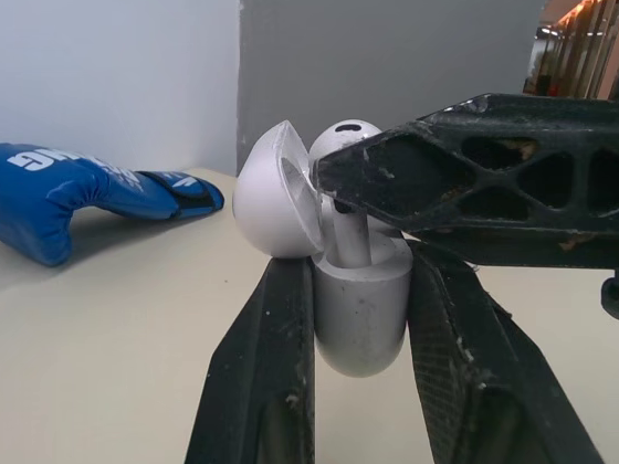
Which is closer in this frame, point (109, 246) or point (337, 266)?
point (337, 266)

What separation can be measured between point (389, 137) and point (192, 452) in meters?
0.053

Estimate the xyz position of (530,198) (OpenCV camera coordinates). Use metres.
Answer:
(0.034, -0.005, 0.067)

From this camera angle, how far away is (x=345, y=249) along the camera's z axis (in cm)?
8.3

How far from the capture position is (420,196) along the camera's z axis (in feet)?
0.238

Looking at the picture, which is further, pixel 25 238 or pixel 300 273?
pixel 25 238

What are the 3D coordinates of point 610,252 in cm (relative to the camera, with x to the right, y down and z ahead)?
(4.8, 0.3, 6.7)

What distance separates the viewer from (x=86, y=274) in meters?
0.383

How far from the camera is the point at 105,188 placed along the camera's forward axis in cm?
42.4

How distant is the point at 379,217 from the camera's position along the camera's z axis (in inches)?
3.00

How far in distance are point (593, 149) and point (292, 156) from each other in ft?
0.166

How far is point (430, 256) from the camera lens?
0.078 m

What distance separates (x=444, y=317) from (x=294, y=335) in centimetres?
2.2

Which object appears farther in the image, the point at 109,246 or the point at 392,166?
the point at 109,246

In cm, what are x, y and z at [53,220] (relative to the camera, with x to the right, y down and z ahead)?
(-22.1, -1.0, 38.3)

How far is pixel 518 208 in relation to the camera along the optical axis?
68mm

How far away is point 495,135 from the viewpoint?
0.213ft

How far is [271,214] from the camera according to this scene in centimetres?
7.6

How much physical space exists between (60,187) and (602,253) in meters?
0.414

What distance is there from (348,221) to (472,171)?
2.5cm
